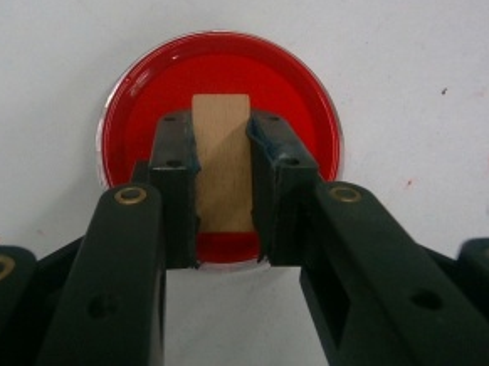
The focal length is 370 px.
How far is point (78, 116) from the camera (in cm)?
13.0
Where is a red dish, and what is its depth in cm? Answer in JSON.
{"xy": [210, 61], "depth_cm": 12.2}
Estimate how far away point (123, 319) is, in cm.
4.9
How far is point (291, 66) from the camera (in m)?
0.120
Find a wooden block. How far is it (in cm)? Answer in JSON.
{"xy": [220, 109], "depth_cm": 10.1}
